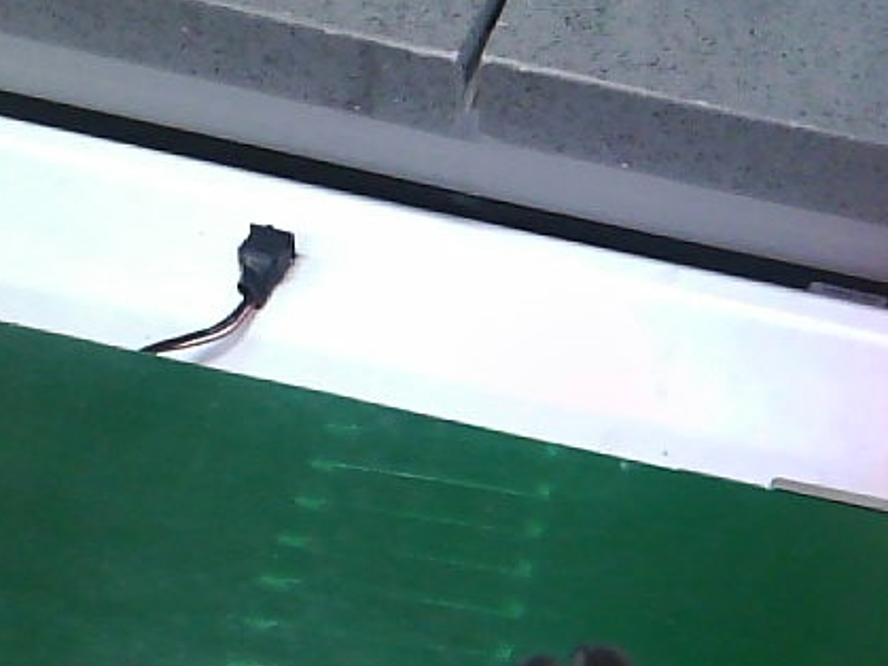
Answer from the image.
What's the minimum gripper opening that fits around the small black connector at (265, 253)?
0.023 meters
